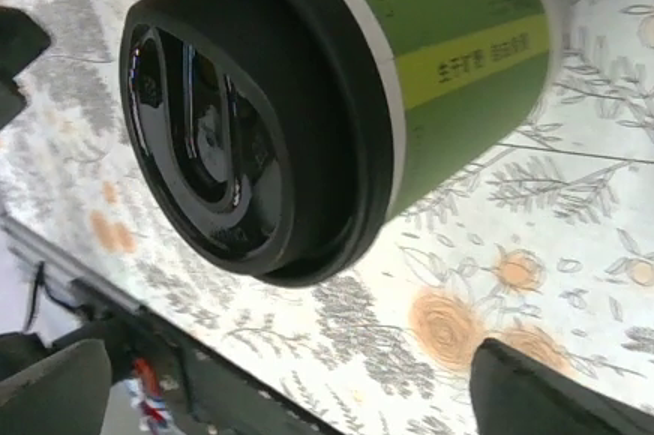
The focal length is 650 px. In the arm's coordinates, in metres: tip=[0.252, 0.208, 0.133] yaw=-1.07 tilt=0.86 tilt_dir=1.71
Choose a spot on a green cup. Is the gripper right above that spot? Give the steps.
Green cup: pixel (335, 65)
Spot straight below the gripper: (574, 175)
Gap right in the image ≈ -0.004 m
Gap up in the image ≈ 0.061 m
Image right, in the arm's axes = (cos(yaw), sin(yaw)) = (cos(-1.07), sin(-1.07)) = (0.480, -0.877)
Image up, in the arm's axes = (-sin(yaw), cos(yaw)) = (0.877, 0.480)
Move = gap right × image right + gap up × image up = -0.004 × (0.480, -0.877) + 0.061 × (0.877, 0.480) = (0.052, 0.033) m
Target = tip + move = (0.252, 0.208) + (0.052, 0.033) = (0.304, 0.241) m
Length of the move = √(0.052² + 0.033²) = 0.062 m
Lined up (within 0.02 m)? 0.062 ≥ 0.02, so no
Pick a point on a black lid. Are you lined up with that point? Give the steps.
Black lid: pixel (251, 84)
Spot straight below the gripper: (574, 175)
Gap right in the image ≈ -0.015 m
Gap up in the image ≈ 0.057 m
Image right, in the arm's axes = (cos(yaw), sin(yaw)) = (cos(-1.07), sin(-1.07)) = (0.480, -0.877)
Image up, in the arm's axes = (-sin(yaw), cos(yaw)) = (0.877, 0.480)
Move = gap right × image right + gap up × image up = -0.015 × (0.480, -0.877) + 0.057 × (0.877, 0.480) = (0.043, 0.041) m
Target = tip + move = (0.252, 0.208) + (0.043, 0.041) = (0.295, 0.249) m
Length of the move = √(0.043² + 0.041²) = 0.059 m
Lined up (within 0.02 m)? 0.059 ≥ 0.02, so no
